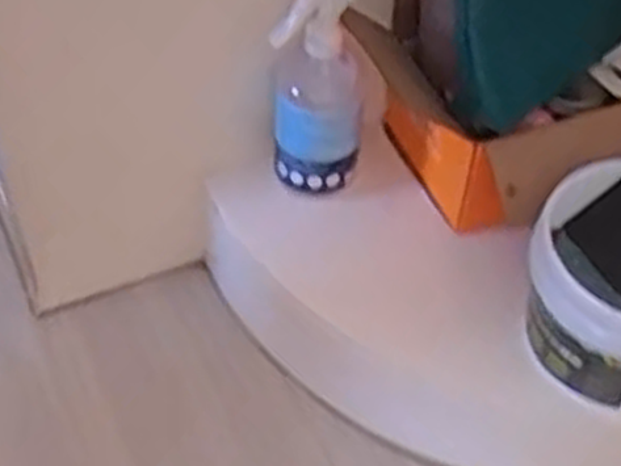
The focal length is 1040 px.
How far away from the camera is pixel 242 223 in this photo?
0.895 m

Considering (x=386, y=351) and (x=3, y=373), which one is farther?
(x=3, y=373)

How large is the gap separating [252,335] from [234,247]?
10.7 centimetres

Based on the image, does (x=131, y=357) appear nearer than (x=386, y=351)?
No

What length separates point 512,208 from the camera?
82.9 centimetres

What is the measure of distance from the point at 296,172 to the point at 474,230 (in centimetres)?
16.2

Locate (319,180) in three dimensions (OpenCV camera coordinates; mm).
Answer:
(8, -46, 901)

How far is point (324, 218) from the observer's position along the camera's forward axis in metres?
0.909

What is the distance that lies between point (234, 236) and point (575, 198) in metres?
0.290

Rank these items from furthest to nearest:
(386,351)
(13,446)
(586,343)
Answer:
1. (13,446)
2. (386,351)
3. (586,343)

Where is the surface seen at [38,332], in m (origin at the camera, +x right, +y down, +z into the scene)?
(-0.259, 0.095, 0.988)

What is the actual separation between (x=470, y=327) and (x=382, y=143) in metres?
0.217

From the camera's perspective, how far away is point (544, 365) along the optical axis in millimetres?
809

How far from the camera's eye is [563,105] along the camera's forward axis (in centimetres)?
85.1

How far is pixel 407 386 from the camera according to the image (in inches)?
32.26

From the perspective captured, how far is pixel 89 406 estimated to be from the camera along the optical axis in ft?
3.074

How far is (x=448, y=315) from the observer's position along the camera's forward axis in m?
0.846

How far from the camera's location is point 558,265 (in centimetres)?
73.1

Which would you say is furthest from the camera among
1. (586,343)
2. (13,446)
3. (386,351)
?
(13,446)

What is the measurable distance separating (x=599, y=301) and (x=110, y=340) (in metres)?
0.475

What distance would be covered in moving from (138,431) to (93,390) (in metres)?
0.062

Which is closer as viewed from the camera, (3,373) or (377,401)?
(377,401)

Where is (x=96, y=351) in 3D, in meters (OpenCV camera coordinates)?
(-0.201, 0.111, 0.974)
